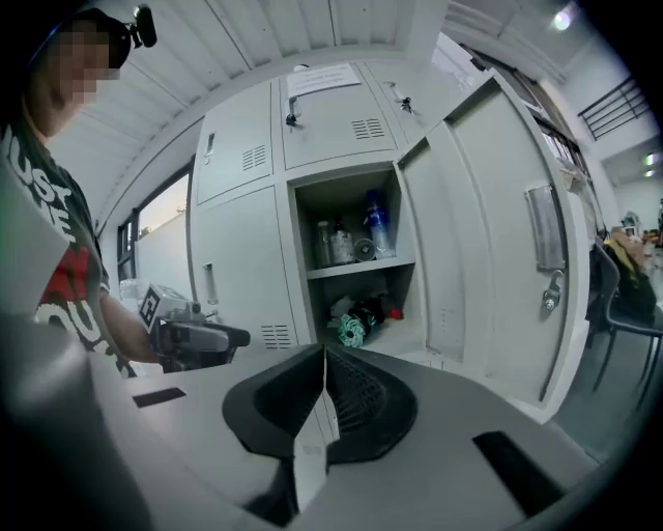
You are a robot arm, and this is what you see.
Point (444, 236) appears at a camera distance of 233 millimeters.
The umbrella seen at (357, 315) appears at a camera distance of 411 millimeters.
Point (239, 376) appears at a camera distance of 58 millimeters.
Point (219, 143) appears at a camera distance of 351 millimeters.
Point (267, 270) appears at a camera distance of 331 millimeters.
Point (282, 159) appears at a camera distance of 324 millimeters.
